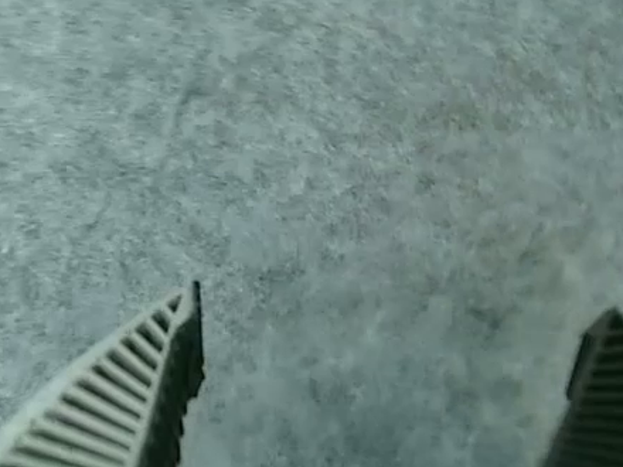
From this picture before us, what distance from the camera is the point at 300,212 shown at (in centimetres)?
20.7

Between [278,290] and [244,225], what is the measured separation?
23 mm

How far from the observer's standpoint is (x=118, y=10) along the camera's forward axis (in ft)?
0.71

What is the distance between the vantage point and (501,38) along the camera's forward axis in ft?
0.80

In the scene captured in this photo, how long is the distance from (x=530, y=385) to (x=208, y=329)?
10.1cm

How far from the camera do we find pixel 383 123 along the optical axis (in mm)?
223

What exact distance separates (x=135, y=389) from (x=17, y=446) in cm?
1.9

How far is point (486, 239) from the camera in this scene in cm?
21.7

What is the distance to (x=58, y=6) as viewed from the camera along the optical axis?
21.4 centimetres

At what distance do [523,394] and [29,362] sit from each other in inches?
5.83

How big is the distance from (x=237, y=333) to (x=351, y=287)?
3.9 cm

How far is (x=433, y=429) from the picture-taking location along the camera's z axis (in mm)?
195

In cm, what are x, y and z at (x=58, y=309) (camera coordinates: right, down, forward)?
(-7.4, 2.2, 18.5)

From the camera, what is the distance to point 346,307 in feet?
0.66

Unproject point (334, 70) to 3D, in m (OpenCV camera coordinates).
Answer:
(0.008, -0.058, 0.226)

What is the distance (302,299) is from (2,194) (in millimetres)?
97

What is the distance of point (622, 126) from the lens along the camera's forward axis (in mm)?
240

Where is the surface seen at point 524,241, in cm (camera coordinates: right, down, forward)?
(7.1, 0.3, 21.9)
